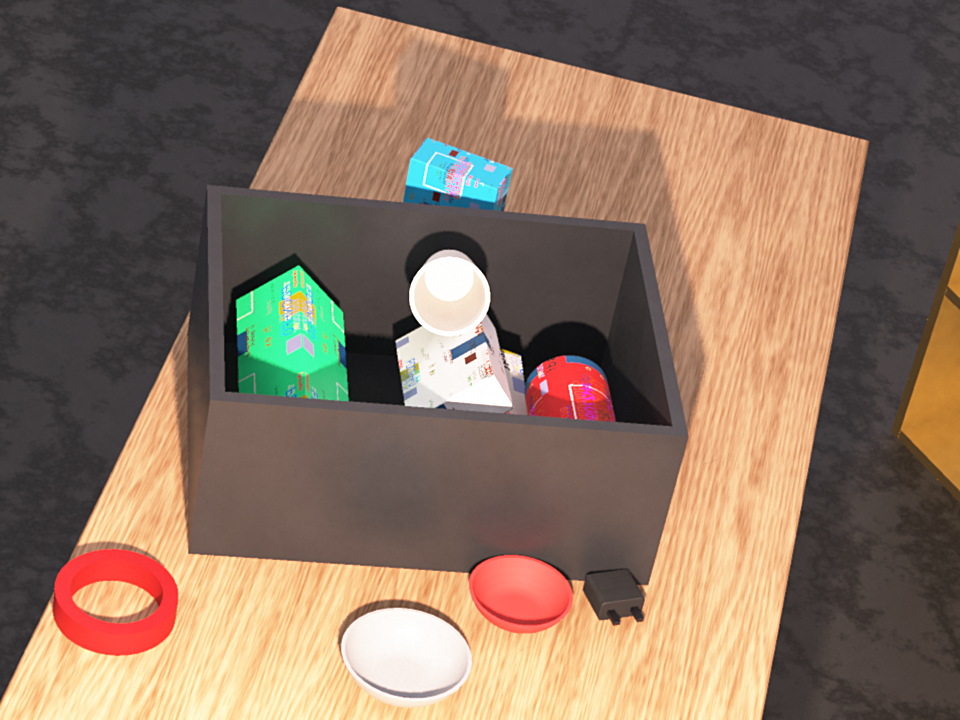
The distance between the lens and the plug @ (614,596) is 8.4 feet.
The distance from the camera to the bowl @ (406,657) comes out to 8.2 feet.
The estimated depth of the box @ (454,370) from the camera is 8.4 feet.
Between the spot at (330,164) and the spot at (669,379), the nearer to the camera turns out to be the spot at (669,379).
